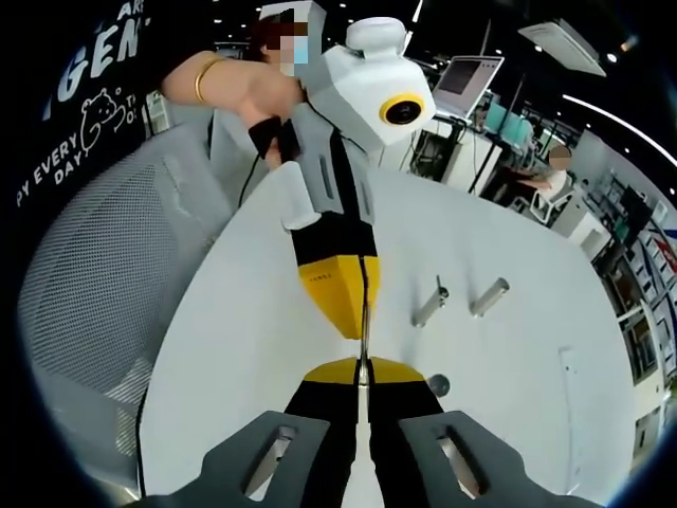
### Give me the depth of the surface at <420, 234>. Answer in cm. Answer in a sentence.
The depth of the surface at <420, 234> is 35.8 centimetres.

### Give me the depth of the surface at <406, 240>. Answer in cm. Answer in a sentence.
The depth of the surface at <406, 240> is 34.0 centimetres.

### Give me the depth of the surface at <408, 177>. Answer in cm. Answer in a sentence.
The depth of the surface at <408, 177> is 50.5 centimetres.

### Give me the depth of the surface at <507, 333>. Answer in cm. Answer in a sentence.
The depth of the surface at <507, 333> is 25.2 centimetres.

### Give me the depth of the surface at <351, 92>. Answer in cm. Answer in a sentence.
The depth of the surface at <351, 92> is 9.4 centimetres.

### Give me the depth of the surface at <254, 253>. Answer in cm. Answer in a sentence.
The depth of the surface at <254, 253> is 26.6 centimetres.

